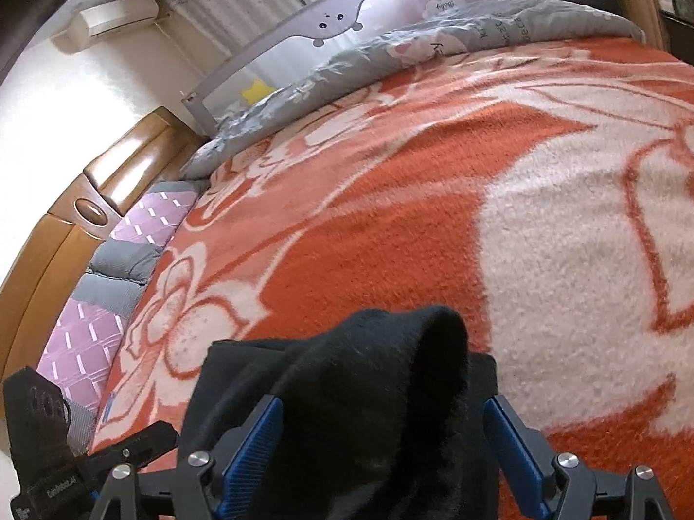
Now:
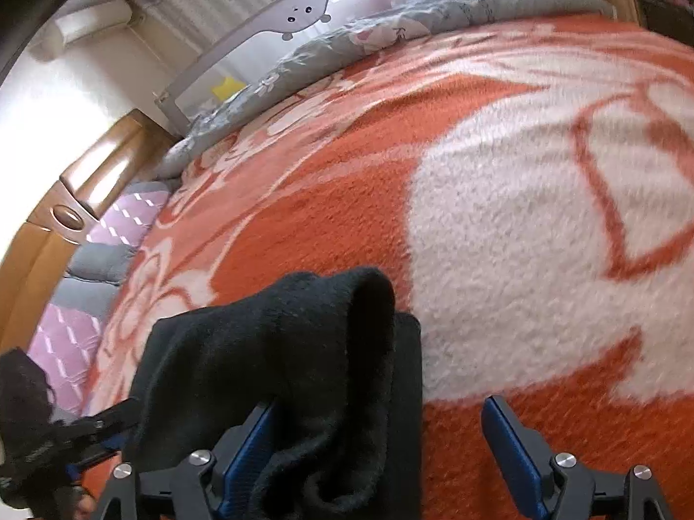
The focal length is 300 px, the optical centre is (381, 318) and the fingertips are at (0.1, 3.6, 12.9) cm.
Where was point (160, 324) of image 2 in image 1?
[217, 350]
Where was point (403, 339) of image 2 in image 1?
[480, 378]
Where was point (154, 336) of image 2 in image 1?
[212, 362]
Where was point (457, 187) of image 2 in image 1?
[524, 232]
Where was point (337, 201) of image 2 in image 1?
[402, 230]
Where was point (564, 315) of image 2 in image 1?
[619, 362]
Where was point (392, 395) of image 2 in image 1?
[468, 433]
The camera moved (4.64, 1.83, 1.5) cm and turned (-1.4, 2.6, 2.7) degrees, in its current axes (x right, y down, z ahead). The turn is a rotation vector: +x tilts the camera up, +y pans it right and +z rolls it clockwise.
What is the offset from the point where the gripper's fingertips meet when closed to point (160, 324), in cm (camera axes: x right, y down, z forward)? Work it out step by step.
Match in image 1: (217, 350)
Lens distortion: too large to triangulate
Depth ~ 20.5 cm
Right of the camera ~ -18.9 cm
Down from the camera ~ 0.5 cm
Offset = (right, down, depth) - fingertips = (-18.9, 0.5, 20.5) - (0.1, 3.6, 12.9) = (-19.0, -3.1, 7.6) cm
Between the fingers? no
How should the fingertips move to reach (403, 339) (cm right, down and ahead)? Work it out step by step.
Match in image 1: (480, 378)
Lens distortion: too large to triangulate
Depth ~ 16.0 cm
Right of the camera = (x - centre x) * depth / focal length = (403 - 381) * 16.0 / 300 = 1.2 cm
Down from the camera = (y - centre y) * depth / focal length = (339 - 318) * 16.0 / 300 = 1.1 cm
Offset = (right, down, depth) - fingertips = (1.2, 1.1, 16.0) - (0.1, 3.6, 12.9) = (1.1, -2.5, 3.1) cm
Between the fingers? no
